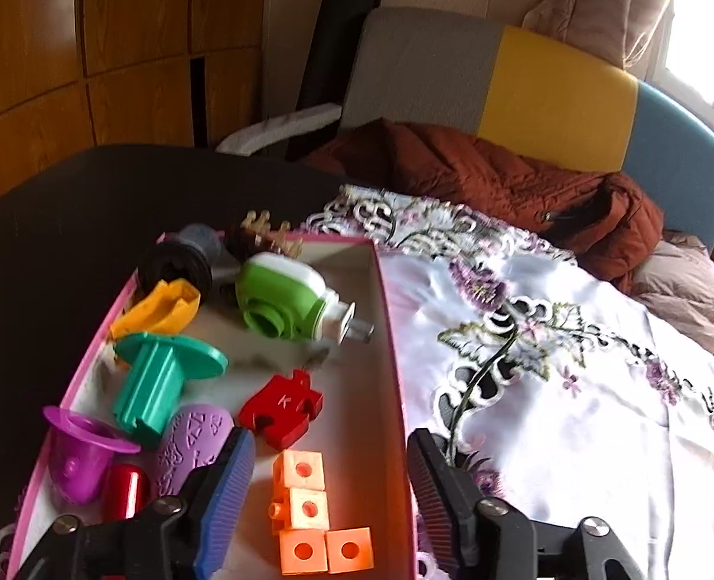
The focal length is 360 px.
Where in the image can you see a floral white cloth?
(597, 400)

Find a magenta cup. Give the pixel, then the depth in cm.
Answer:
(81, 462), 12.1 cm

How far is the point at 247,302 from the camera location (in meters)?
0.222

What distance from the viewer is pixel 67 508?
0.401 feet

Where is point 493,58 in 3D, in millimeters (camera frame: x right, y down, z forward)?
(351, -597, 740)

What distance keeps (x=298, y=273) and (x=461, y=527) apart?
0.175m

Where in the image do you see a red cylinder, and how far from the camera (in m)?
(125, 491), 0.126 m

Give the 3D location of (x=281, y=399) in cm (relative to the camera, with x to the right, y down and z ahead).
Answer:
(-4.1, 5.9, 18.8)

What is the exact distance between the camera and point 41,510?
10.4 centimetres

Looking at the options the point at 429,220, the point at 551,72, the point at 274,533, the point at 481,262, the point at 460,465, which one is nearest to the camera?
the point at 274,533

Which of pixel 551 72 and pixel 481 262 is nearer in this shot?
pixel 481 262

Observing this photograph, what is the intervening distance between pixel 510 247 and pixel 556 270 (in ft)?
0.199

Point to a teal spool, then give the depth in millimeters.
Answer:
(155,382), 165 millimeters

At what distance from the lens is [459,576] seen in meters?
0.057

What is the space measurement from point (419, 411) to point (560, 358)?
0.454 ft

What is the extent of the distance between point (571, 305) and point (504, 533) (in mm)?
331

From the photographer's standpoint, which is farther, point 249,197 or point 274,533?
point 249,197

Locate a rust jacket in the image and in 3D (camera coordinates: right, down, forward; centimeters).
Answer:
(497, 175), at (28.7, -23.9, 67.9)

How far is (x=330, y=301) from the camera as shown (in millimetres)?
221

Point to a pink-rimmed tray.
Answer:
[394, 341]

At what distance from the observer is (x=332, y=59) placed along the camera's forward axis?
0.955 meters

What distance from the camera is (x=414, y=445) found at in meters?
0.105

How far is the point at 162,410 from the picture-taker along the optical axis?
0.162 m
